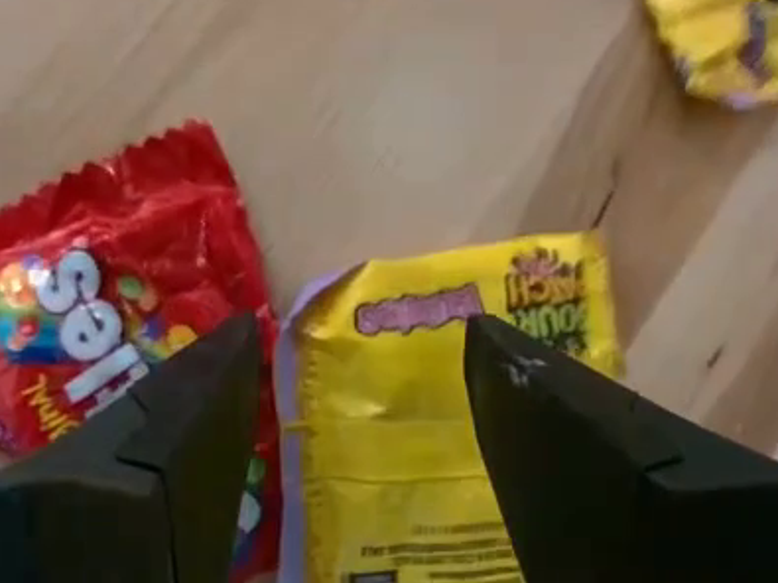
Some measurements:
> Side of the yellow candy near (446, 390) with respect to the end effector: left or right?
A) right
B) left
A) right
